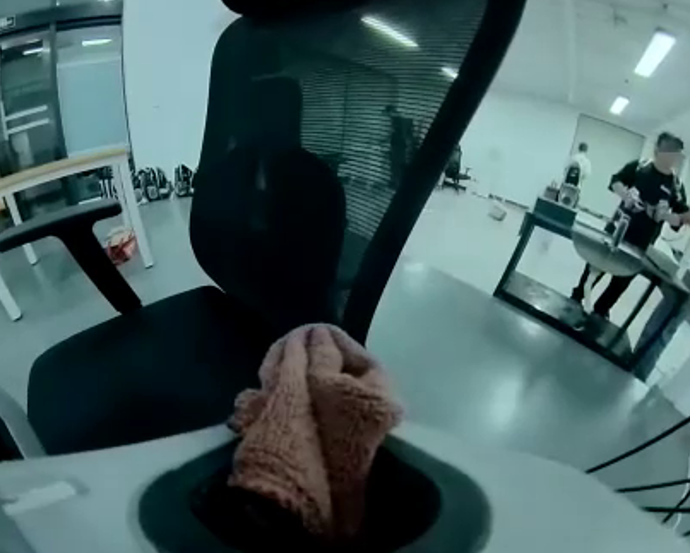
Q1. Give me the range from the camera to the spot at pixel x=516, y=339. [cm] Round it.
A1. ~120 cm.

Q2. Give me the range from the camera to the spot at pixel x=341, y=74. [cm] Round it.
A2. ~22 cm.

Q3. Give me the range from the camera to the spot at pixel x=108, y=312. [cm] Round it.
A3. ~102 cm.

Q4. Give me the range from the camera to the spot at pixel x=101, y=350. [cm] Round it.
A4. ~35 cm.

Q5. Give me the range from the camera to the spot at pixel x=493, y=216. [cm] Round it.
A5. ~431 cm.

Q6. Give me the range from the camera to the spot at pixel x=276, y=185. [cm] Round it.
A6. ~30 cm.

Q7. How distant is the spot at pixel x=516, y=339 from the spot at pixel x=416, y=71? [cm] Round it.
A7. ~140 cm.

